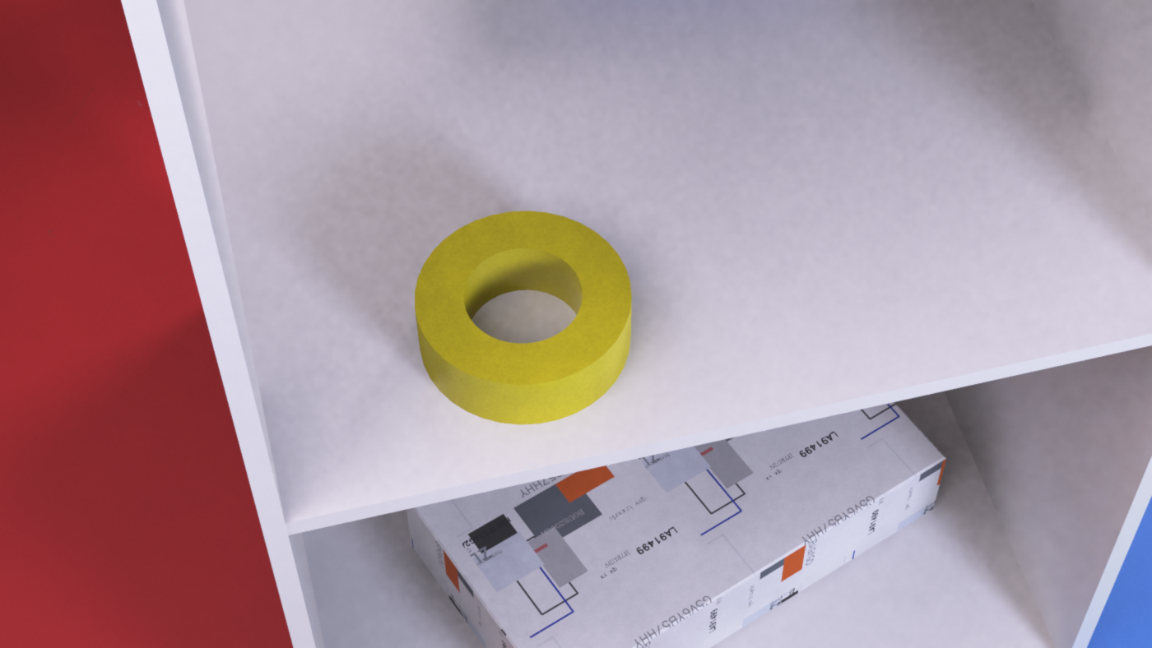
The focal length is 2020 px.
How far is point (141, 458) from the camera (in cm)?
79.6
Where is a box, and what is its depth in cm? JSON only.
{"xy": [677, 534], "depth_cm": 72.1}
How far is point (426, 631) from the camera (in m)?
0.741
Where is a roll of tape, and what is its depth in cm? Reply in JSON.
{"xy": [524, 368], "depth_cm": 52.9}
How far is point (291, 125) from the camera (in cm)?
60.5
